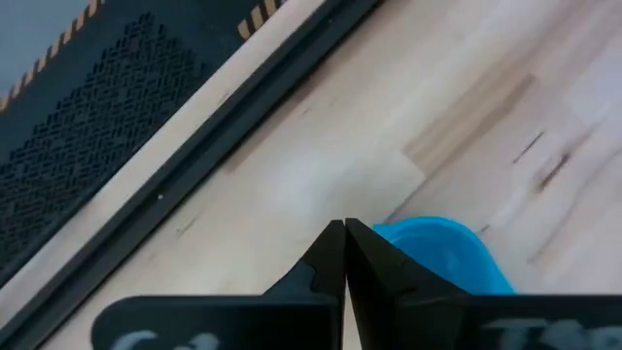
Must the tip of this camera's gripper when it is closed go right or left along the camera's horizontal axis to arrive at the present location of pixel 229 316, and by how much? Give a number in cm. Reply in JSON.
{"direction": "left", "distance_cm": 2.0}

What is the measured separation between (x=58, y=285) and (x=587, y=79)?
332 mm

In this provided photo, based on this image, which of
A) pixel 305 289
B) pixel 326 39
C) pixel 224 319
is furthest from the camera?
pixel 326 39

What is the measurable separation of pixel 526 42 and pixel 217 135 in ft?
0.627

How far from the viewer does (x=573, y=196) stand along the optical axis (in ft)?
0.595

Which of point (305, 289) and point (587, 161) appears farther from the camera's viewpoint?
point (587, 161)

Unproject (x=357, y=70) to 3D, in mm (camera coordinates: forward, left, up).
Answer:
(192, -26, 66)

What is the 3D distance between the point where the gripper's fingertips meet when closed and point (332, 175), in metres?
0.083

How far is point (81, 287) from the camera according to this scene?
183 mm

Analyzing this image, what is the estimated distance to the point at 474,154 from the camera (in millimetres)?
186

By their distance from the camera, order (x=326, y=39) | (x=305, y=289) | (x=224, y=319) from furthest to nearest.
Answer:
(x=326, y=39), (x=305, y=289), (x=224, y=319)

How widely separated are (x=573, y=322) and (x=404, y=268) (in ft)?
0.115

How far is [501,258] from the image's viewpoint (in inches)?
7.18

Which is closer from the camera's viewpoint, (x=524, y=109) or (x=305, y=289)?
(x=305, y=289)

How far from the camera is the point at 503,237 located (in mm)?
183

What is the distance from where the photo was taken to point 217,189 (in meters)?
0.193

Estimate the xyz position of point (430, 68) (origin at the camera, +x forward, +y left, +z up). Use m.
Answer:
(0.189, -0.070, 0.066)

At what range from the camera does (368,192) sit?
0.618ft

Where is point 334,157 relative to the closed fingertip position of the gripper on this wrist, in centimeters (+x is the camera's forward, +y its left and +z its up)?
(8.1, -0.2, 3.2)

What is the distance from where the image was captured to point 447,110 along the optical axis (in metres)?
0.188

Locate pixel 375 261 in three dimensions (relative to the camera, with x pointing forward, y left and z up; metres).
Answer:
(0.073, -0.014, -0.019)

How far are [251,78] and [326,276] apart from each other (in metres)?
0.142

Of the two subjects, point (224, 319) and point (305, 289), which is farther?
point (305, 289)

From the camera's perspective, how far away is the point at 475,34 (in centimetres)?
18.9

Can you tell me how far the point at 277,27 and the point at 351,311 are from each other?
17.3 cm

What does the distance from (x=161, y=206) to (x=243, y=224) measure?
4.8cm

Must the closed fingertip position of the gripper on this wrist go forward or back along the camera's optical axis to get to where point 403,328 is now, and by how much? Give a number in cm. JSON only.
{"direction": "back", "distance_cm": 5.5}
